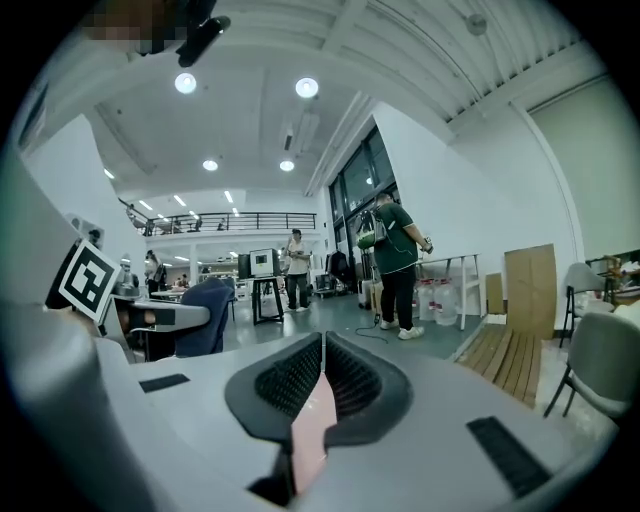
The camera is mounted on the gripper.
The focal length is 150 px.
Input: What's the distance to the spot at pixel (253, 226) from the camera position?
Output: 5.81 meters.
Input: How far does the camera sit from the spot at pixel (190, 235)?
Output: 4.71 meters.
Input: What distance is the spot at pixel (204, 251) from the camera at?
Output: 5.19 meters.
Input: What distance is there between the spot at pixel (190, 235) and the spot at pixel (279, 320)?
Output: 5.35 meters.
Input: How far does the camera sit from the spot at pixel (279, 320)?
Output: 2.39 meters.
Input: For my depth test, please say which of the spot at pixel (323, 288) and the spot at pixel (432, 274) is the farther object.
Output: The spot at pixel (323, 288).
